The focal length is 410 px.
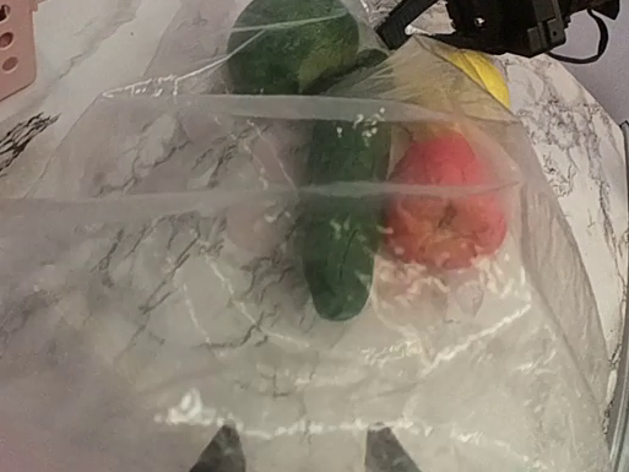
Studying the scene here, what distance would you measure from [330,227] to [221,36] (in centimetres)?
15.1

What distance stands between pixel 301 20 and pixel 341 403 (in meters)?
0.178

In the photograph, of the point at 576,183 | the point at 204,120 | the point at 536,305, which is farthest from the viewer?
the point at 576,183

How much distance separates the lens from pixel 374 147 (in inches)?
7.21

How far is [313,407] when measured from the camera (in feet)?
0.531

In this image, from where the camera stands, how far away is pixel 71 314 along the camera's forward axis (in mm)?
141

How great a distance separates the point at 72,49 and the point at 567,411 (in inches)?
14.27

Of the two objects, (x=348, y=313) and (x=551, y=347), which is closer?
(x=348, y=313)

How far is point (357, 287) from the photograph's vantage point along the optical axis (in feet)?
0.545

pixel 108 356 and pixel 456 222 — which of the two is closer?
pixel 108 356

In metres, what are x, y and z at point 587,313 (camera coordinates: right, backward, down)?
(0.198, -0.252, 0.057)

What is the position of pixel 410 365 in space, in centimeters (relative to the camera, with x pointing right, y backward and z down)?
(4.5, -18.6, 6.1)

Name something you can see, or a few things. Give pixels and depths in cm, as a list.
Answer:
- cucumber (340,232): 17.0 cm

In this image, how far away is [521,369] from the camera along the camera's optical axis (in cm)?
20.5

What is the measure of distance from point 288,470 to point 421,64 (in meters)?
0.211

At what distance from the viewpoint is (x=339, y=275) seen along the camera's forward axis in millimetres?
165

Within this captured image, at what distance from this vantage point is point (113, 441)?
0.126 meters

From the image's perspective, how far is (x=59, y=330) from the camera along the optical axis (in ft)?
0.447
